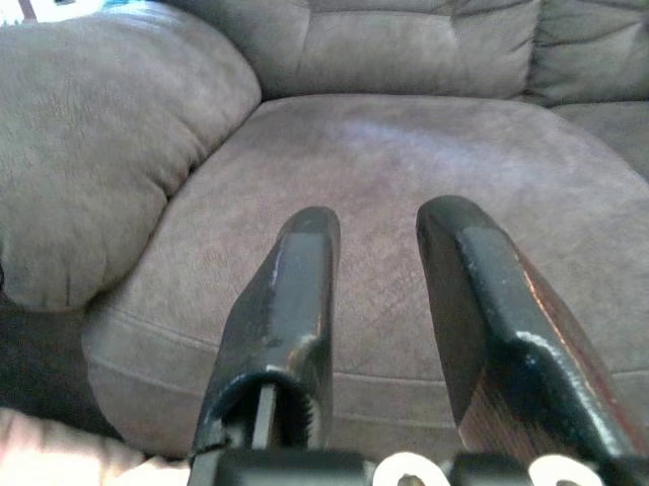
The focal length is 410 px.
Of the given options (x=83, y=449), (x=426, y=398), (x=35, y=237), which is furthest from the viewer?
(x=83, y=449)

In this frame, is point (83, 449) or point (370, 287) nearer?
point (370, 287)

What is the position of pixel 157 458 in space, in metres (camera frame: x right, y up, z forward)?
(-0.141, -0.191, 0.342)

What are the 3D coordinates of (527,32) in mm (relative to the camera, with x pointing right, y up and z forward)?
(328, 323, 657)

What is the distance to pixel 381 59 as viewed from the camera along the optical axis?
642 millimetres

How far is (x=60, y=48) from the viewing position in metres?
0.368

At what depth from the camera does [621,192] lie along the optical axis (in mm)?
377

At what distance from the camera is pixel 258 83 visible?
2.194 feet

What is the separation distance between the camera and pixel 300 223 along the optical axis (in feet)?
0.261

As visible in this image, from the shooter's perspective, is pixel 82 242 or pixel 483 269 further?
pixel 82 242

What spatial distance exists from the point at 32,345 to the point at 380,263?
27.4 cm

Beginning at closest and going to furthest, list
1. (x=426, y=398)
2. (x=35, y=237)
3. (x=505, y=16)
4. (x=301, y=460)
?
1. (x=301, y=460)
2. (x=35, y=237)
3. (x=426, y=398)
4. (x=505, y=16)

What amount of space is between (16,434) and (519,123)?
614 mm

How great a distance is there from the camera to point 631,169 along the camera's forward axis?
1.430ft

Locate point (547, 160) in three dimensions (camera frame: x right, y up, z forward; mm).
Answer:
(227, 74, 415)

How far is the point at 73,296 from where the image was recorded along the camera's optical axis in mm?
274

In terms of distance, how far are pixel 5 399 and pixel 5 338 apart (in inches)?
4.11

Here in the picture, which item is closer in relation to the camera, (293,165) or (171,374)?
(171,374)

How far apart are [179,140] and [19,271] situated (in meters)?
0.204

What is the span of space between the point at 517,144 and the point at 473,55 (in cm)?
27.7

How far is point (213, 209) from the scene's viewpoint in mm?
364

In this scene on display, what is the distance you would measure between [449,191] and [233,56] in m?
0.441

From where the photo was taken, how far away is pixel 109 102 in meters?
0.347
